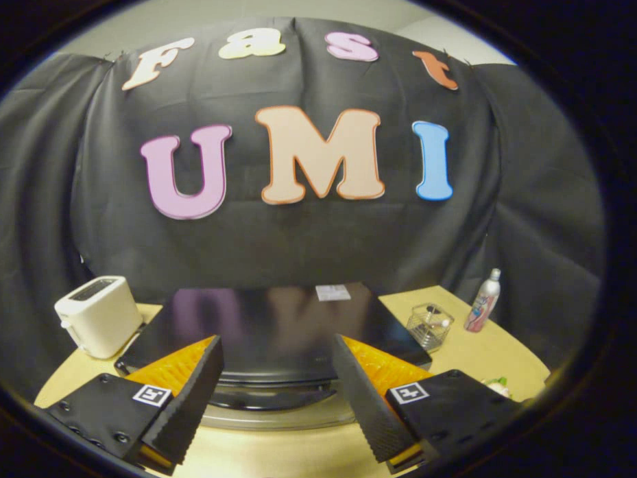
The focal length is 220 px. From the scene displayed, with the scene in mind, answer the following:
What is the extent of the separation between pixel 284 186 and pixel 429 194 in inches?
18.59

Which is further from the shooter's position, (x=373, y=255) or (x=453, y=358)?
(x=373, y=255)

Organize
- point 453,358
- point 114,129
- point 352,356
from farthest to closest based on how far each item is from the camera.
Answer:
point 114,129 → point 453,358 → point 352,356

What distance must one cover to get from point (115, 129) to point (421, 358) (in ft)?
3.199

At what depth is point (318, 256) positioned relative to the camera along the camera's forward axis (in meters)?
0.656

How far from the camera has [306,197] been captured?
60.3 centimetres

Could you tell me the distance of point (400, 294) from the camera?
2.269 ft

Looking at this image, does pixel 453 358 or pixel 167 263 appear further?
pixel 167 263

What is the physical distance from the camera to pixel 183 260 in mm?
575

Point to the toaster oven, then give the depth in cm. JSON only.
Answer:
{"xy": [278, 324], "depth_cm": 25.2}

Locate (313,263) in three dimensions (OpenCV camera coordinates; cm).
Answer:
(-1.5, 8.1, 65.8)

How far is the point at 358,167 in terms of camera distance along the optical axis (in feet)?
1.991

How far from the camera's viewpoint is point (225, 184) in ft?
1.797

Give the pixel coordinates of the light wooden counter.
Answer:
(284, 461)

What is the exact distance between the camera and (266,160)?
0.553 meters

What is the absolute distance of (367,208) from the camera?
2.120ft

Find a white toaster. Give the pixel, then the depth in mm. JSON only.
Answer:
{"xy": [98, 315], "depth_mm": 245}

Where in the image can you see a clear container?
(430, 326)

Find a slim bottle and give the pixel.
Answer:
(483,301)

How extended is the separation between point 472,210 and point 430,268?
327 mm

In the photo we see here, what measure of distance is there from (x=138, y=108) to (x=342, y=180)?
722 millimetres

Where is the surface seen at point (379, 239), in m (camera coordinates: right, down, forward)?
(0.191, 0.001, 0.683)
